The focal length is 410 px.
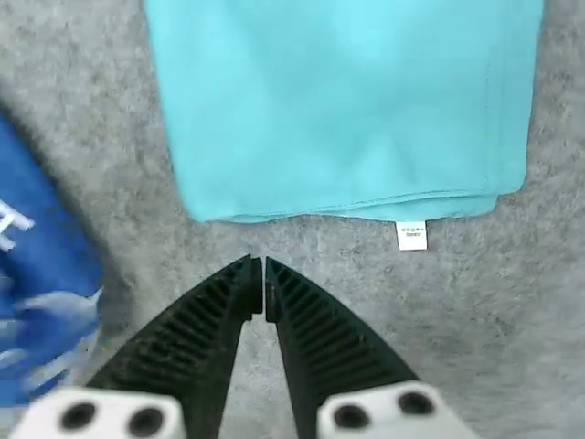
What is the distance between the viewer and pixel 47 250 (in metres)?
0.200

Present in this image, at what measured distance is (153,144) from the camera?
214mm

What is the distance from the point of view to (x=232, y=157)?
201 millimetres

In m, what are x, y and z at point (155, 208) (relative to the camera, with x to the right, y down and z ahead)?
(-0.071, -0.003, 0.224)

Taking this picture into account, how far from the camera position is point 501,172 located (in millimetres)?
189

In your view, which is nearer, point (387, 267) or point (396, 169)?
point (396, 169)

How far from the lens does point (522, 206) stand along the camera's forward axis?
223 mm

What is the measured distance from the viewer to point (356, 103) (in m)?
0.191

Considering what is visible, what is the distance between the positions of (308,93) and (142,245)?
0.122 m

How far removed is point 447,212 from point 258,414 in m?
0.170

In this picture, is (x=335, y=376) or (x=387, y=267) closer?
(x=335, y=376)

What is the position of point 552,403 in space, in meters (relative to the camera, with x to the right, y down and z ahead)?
(0.167, 0.119, 0.260)

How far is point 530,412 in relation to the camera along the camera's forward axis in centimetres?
26.1

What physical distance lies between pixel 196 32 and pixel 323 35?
5.7 cm

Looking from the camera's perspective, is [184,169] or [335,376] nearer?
[335,376]

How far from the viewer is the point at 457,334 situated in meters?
0.245

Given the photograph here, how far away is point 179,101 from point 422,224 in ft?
0.437

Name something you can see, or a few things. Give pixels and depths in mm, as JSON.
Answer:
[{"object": "folded teal shirt", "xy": [338, 101], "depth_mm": 192}]
